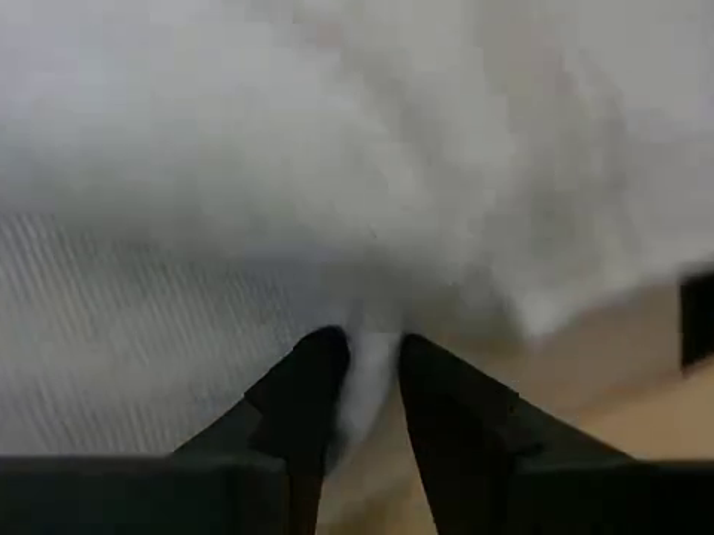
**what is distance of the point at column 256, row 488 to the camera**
~1.6 in

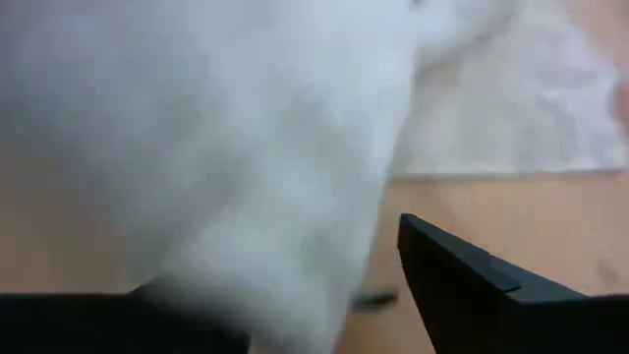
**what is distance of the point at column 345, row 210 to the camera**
~5.1 in

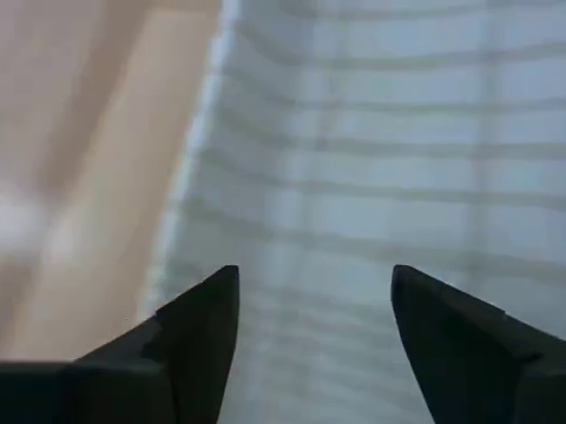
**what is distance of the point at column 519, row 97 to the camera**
~6.5 in

